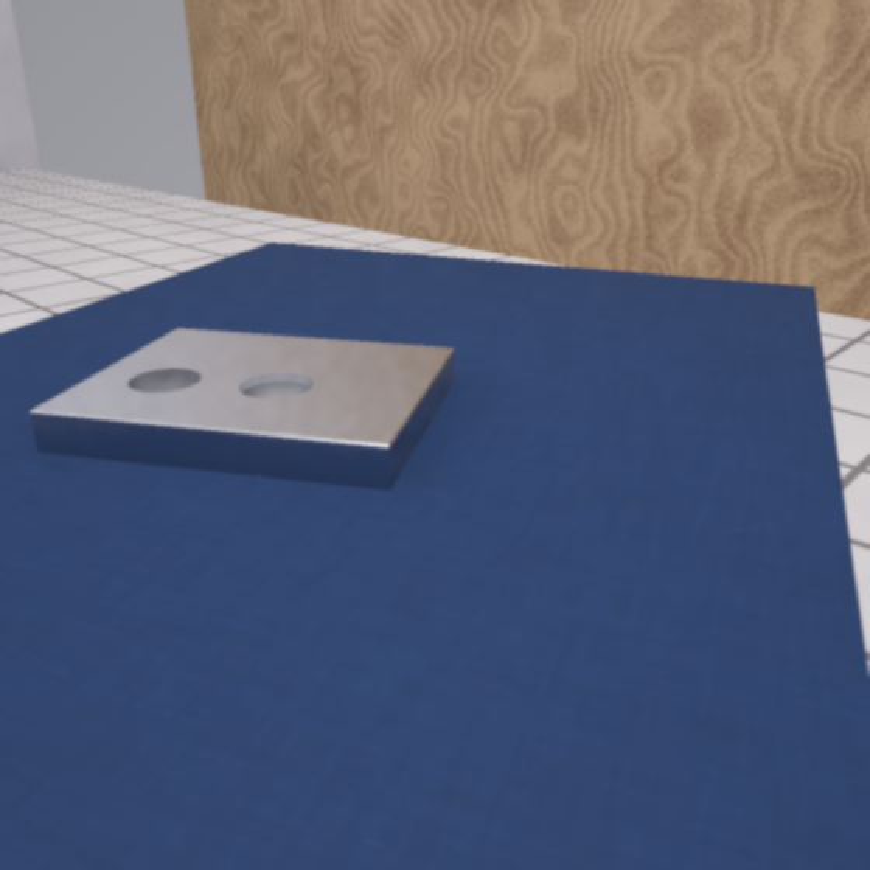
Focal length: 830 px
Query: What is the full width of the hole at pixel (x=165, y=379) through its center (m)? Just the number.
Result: 0.023
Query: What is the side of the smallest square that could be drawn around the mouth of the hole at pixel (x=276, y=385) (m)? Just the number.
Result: 0.024
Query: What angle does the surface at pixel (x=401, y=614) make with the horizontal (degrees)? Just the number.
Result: 0
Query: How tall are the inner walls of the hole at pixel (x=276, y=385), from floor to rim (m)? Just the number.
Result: 0.003
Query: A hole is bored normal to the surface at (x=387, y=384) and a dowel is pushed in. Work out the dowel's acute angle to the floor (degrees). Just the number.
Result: 90
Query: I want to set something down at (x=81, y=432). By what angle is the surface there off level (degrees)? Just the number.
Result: 90
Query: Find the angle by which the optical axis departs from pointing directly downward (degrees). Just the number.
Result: 66
